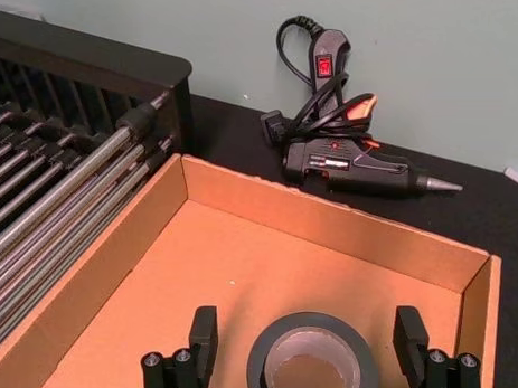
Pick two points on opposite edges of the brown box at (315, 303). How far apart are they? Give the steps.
Physical size ~ 21.6 cm
Opposite edges: (40, 303), (497, 303)
Apparent size = 497 - 40 = 457 px
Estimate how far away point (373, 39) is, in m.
0.303
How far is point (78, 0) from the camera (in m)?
0.383
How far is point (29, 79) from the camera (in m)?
0.312
